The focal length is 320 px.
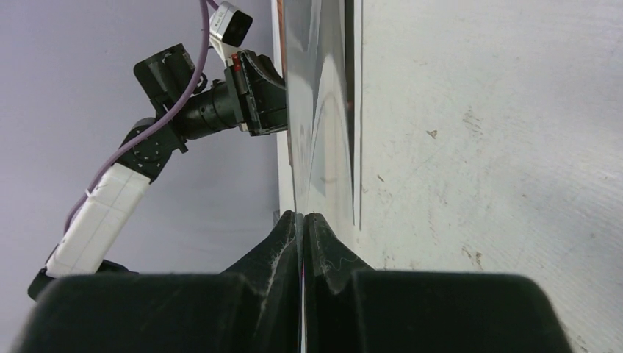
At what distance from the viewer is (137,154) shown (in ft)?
1.32

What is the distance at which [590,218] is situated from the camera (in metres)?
0.15

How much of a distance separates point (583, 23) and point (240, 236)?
808 mm

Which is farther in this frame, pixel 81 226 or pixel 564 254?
pixel 81 226

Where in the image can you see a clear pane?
(324, 110)

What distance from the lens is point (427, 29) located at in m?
0.23

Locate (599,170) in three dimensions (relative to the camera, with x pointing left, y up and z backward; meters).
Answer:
(-0.133, 0.003, -0.144)

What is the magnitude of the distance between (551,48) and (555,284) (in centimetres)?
12.4

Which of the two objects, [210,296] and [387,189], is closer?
[210,296]

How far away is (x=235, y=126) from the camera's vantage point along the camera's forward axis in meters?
0.42

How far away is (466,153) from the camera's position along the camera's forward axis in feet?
0.70

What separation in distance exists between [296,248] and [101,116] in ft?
2.09

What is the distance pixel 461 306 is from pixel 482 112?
7.74 inches

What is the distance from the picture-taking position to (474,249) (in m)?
0.22

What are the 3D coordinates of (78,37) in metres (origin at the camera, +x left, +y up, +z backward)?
(0.382, 0.230, -0.520)

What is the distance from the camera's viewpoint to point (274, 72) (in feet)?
1.32

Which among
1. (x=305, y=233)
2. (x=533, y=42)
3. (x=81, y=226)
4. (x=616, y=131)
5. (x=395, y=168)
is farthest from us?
(x=81, y=226)

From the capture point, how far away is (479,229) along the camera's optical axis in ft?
0.70
